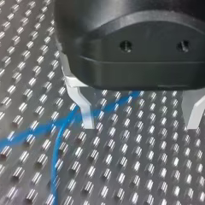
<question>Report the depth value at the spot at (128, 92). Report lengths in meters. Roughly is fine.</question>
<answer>0.28 m</answer>
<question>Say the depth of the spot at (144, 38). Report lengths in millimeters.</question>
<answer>75 mm</answer>
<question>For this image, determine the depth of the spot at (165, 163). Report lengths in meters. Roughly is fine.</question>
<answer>0.25 m</answer>
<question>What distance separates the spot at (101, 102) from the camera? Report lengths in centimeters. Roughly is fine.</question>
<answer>27 cm</answer>
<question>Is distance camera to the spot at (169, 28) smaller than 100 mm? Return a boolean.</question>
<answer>true</answer>
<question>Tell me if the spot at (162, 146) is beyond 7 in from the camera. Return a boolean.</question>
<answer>true</answer>
